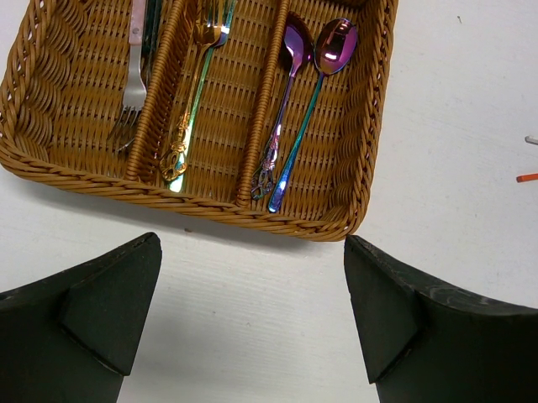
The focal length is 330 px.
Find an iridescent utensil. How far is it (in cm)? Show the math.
Location: (298, 41)
Edge pixels: (265, 194), (303, 21)
Span in the image = sqrt((303 - 265)**2 + (194 - 21)**2) = 177 px
Real span ~ 18.3 cm
Distance = focal length * real span / span in the image = 330 * 18.3 / 177 = 34.1 cm
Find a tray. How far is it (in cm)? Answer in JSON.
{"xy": [65, 73], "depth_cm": 28.9}
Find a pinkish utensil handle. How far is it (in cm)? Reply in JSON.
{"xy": [139, 23], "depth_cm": 30.1}
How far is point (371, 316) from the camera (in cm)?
11.1
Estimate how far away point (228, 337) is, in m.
0.304
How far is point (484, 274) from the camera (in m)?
0.363
